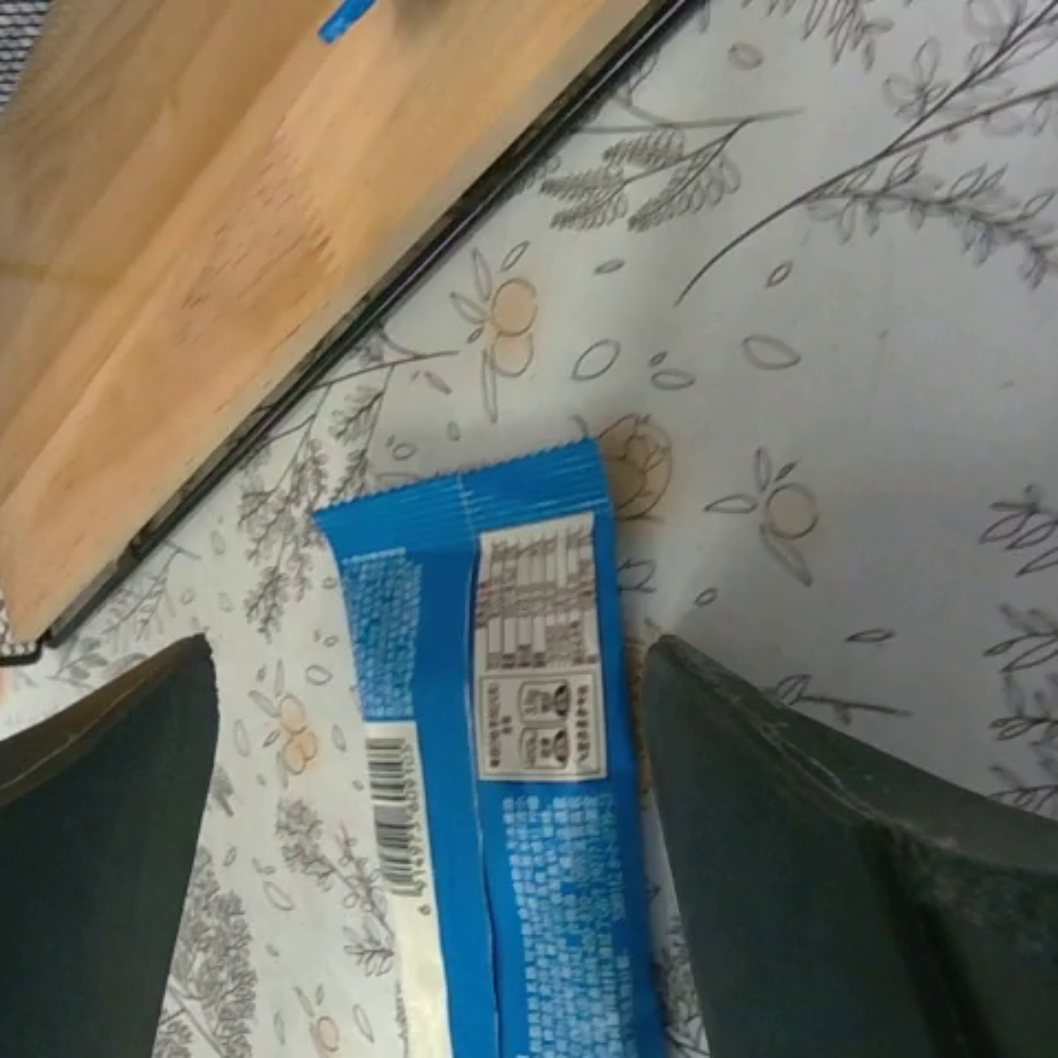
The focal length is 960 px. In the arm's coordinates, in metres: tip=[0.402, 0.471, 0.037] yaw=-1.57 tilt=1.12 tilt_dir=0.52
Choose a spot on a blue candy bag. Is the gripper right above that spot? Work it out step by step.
Blue candy bag: pixel (472, 552)
Going straight down, the gripper lands at: (494, 649)
Offset right in the image ≈ -0.005 m
Offset up in the image ≈ 0.017 m
Image right, in the arm's axes = (cos(yaw), sin(yaw)) = (cos(-1.57), sin(-1.57)) = (0.001, -1.000)
Image up, in the arm's axes = (-sin(yaw), cos(yaw)) = (1.000, 0.001)
Move = offset right × image right + offset up × image up = -0.005 × (0.001, -1.000) + 0.017 × (1.000, 0.001) = (0.017, 0.005) m
New position = tip + move = (0.402, 0.471) + (0.017, 0.005) = (0.419, 0.476) m
Length of the move = √(0.017² + 0.005²) = 0.018 m
Lined up (within 0.02 m)? 0.018 < 0.02, so yes
